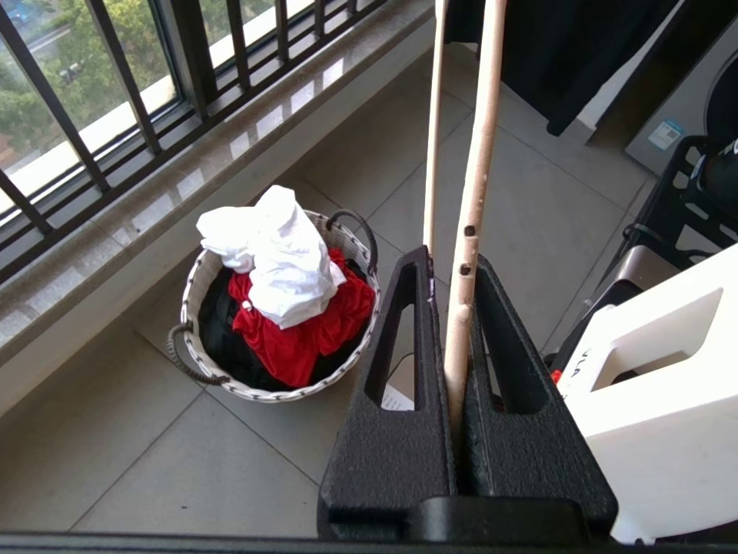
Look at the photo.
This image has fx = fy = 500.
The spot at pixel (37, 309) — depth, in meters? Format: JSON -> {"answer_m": 0.998}
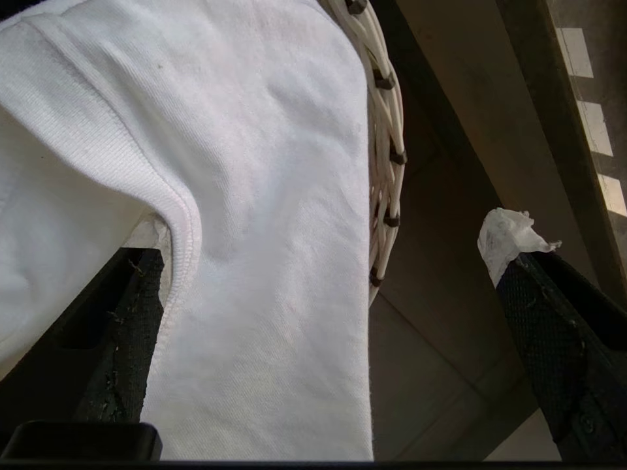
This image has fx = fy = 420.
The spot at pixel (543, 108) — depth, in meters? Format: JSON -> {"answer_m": 0.444}
